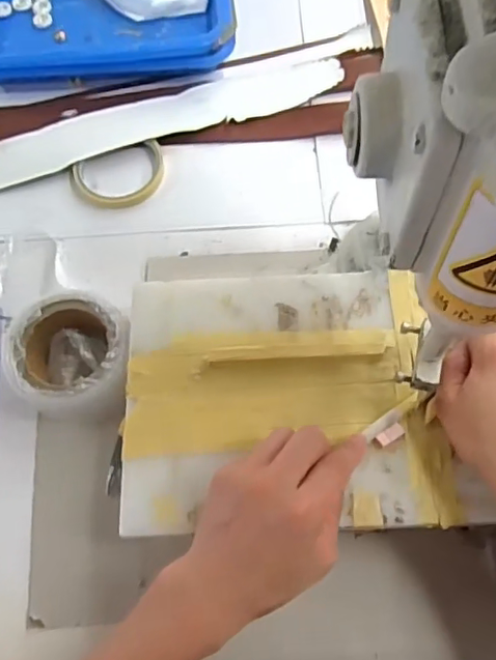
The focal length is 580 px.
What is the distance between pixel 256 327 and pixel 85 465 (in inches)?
7.03

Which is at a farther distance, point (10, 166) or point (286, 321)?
point (10, 166)

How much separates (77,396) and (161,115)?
309 millimetres

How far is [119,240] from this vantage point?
1.837 ft

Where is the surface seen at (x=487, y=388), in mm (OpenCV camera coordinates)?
(151, 39, 357)

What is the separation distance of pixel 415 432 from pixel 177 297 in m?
0.21

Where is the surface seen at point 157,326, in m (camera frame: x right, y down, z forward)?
(-0.069, 0.001, 0.451)

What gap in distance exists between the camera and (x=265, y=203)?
1.884 ft

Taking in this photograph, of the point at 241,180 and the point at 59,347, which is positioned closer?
the point at 59,347

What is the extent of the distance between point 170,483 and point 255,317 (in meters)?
0.14

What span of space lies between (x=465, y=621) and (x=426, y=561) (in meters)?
0.05

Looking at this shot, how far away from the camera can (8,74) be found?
24.98 inches

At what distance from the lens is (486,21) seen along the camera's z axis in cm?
20.6

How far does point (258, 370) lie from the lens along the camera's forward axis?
0.43 meters

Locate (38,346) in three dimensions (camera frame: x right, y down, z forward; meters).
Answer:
(-0.171, 0.017, 0.485)

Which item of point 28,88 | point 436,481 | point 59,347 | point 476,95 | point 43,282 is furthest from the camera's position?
point 28,88

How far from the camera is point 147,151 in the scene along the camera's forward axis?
0.60m

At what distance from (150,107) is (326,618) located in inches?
19.89

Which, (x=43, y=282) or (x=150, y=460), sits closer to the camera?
(x=150, y=460)

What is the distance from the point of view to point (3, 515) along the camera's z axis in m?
0.46

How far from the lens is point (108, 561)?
43.6 cm

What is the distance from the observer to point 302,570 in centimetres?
32.8

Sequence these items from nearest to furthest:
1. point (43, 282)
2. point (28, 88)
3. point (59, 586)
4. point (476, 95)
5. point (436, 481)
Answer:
point (476, 95) → point (436, 481) → point (59, 586) → point (43, 282) → point (28, 88)
